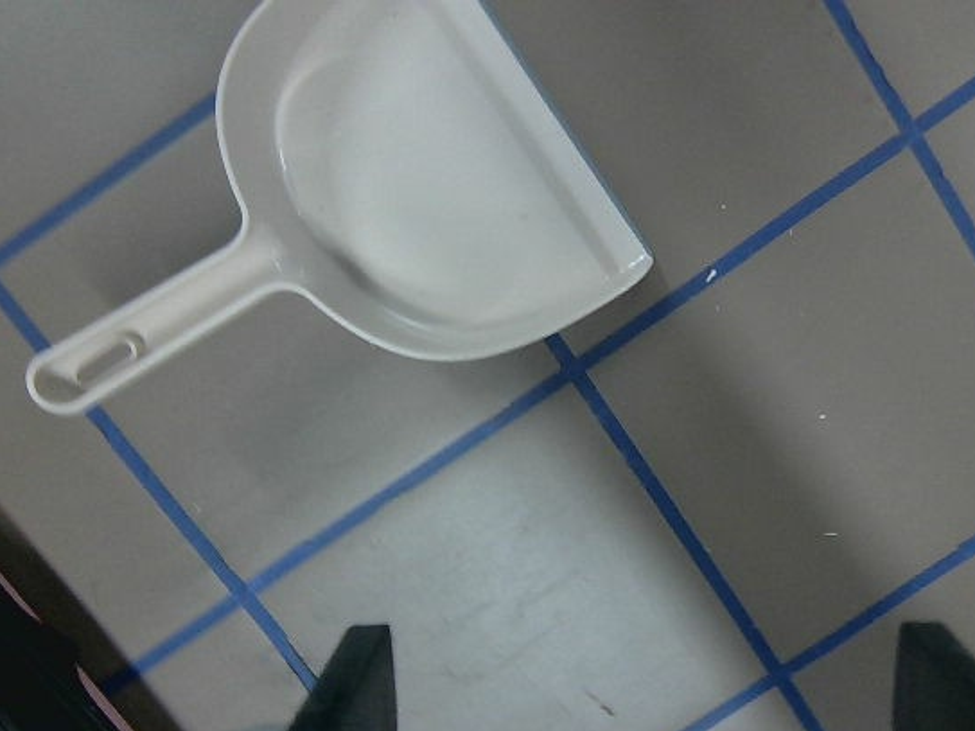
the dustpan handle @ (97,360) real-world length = 0.126 m.
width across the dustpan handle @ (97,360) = 0.030 m.
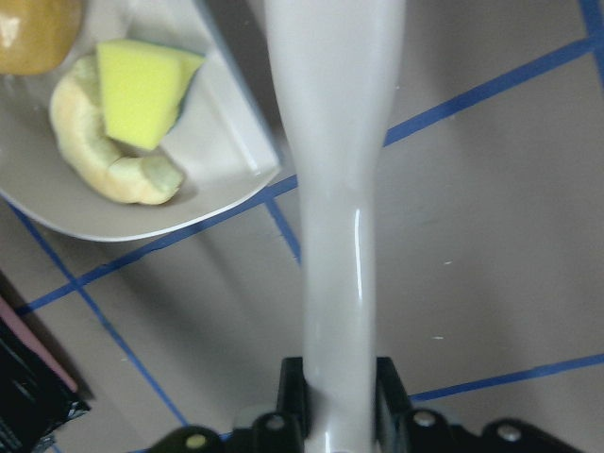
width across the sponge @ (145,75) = 0.054 m.
